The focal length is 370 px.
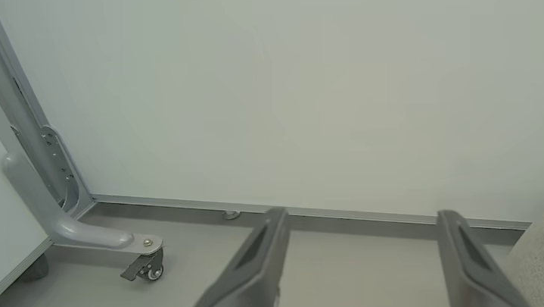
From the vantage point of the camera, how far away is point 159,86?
2.227ft

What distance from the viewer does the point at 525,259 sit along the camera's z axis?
1.033 feet

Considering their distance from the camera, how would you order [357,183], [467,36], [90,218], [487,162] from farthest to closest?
[90,218] > [357,183] > [487,162] > [467,36]

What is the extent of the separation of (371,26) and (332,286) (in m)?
0.438

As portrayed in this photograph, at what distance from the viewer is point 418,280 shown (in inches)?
24.27

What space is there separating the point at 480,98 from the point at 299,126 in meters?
0.292

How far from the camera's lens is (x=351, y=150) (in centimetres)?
62.9

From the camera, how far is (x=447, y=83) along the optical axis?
52.4 centimetres

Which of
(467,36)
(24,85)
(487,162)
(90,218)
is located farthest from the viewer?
(90,218)

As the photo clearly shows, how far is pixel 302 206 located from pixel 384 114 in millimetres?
253

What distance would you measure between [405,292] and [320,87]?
37.9 cm

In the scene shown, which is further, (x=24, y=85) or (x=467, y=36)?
(x=24, y=85)

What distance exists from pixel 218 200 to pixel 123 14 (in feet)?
1.174

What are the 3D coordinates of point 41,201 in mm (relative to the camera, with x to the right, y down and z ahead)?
(-394, 85, 717)

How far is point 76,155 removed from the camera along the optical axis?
822 mm

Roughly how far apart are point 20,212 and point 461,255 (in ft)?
2.565

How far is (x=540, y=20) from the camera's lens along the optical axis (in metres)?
0.445

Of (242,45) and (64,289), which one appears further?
(64,289)

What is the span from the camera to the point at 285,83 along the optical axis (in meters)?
0.606

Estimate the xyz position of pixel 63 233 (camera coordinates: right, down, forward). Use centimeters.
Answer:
(-37.0, 14.7, 73.5)

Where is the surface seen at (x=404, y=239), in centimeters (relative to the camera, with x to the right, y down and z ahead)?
(26.9, 17.5, 71.4)

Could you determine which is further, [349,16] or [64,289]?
[64,289]

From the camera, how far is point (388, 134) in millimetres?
594
